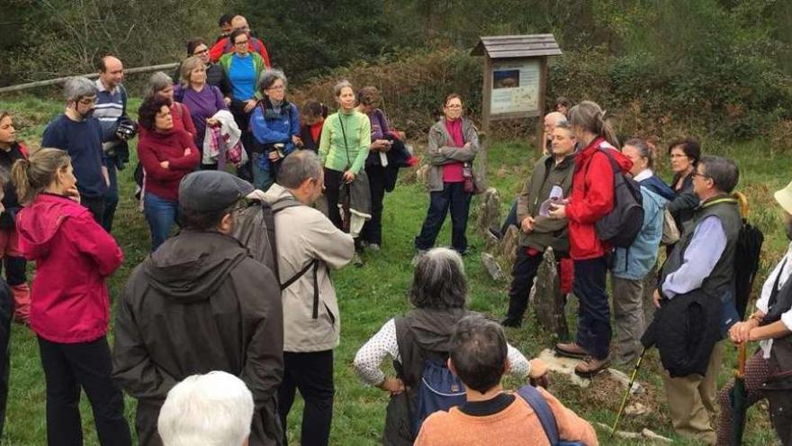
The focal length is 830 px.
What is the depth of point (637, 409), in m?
6.242
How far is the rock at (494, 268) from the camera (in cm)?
882.4
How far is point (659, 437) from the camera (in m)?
5.957
